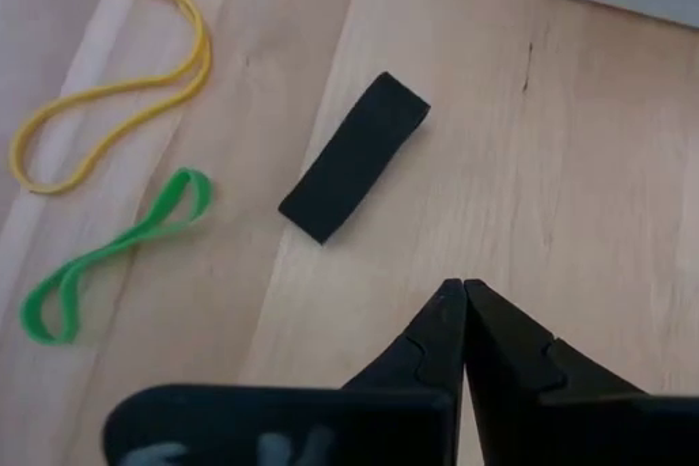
the black block located at (352, 155) z distance from camera ... 14.5 cm
est. length of the black block located at (352, 155) ... 5.9 cm
breadth of the black block located at (352, 155) ... 2.0 cm
